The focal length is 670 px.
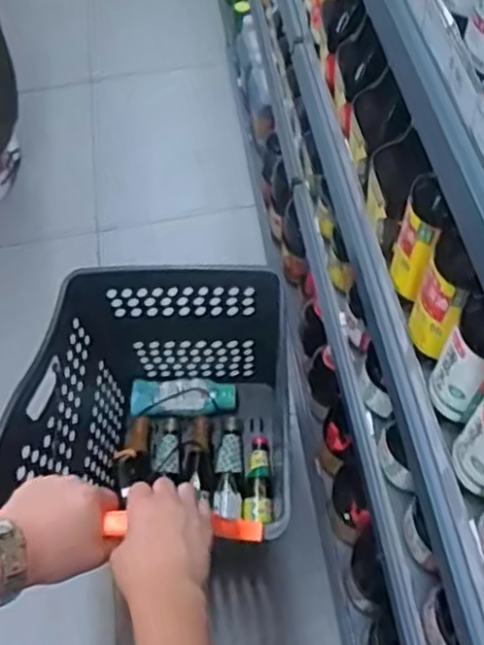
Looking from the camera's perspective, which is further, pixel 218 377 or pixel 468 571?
pixel 218 377

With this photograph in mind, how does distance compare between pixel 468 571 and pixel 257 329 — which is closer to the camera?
pixel 468 571

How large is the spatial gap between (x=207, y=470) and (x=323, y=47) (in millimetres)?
873

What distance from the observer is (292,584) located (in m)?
1.38

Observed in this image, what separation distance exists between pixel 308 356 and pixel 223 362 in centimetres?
18.8

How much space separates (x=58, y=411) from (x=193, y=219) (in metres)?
0.91

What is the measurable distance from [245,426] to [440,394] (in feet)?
2.76

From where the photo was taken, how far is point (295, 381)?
4.371 ft

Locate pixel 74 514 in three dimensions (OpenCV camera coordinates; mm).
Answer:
(-141, 160, 606)

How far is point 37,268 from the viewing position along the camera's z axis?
184.5 cm

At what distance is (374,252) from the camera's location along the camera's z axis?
76.6 cm

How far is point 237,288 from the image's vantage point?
1189mm

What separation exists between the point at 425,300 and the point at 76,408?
0.76 m

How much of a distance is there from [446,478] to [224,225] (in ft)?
4.35

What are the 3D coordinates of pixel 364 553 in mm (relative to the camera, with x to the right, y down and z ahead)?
(202, 372, 1152)

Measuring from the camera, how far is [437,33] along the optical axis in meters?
0.43

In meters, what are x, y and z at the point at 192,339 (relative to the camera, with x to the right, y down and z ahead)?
(-0.096, 0.030, 1.356)

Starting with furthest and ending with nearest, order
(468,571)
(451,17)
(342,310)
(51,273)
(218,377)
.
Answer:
(51,273), (218,377), (342,310), (468,571), (451,17)

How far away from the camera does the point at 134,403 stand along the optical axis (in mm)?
1472

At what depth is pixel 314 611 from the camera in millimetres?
1368

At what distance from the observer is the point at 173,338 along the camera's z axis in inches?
53.28

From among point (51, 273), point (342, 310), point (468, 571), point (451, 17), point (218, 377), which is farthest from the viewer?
point (51, 273)
